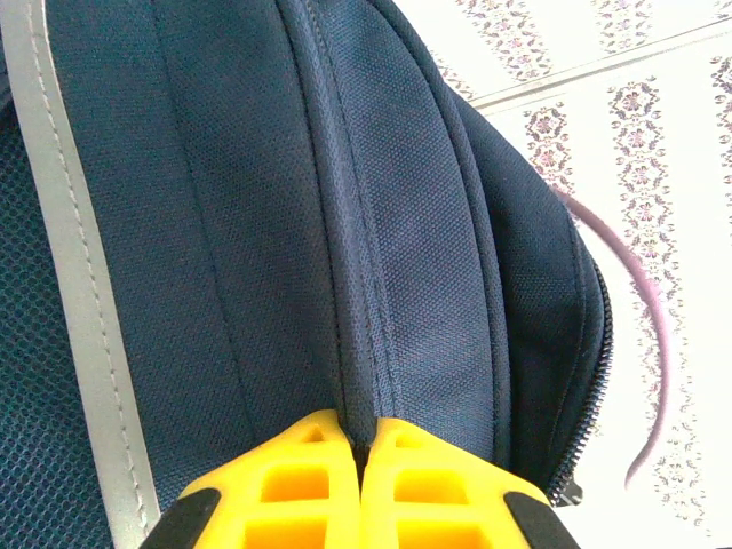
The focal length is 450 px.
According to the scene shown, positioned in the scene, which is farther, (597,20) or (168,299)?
(597,20)

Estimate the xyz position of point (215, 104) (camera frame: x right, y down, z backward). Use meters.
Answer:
(-0.033, -0.040, -0.103)

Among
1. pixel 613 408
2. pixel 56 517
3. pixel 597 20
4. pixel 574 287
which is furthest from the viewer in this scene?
pixel 613 408

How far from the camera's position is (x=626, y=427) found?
74.2 centimetres

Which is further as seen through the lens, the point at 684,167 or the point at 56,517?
the point at 684,167

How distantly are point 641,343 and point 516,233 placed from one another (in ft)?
2.413

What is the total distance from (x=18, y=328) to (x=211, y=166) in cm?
5.6

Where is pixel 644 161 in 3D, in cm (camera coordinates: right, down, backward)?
(45.8, -18.7, -71.3)

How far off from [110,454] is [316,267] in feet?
0.194

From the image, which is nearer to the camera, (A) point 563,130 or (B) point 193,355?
(B) point 193,355

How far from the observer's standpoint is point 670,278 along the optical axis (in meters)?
0.701

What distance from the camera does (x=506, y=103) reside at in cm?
81.1

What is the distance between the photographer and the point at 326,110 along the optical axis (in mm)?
94

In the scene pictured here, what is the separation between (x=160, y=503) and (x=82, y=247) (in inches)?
2.27

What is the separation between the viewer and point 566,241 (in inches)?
4.99

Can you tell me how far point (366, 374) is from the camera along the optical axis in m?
0.088

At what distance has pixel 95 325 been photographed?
96 mm

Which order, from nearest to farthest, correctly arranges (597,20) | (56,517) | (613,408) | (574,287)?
1. (56,517)
2. (574,287)
3. (597,20)
4. (613,408)

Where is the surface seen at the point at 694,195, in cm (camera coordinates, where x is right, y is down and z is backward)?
(51.4, -12.8, -68.0)

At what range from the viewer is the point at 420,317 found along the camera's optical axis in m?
0.109

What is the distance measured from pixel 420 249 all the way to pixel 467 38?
2.013 ft

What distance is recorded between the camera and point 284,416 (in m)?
0.103
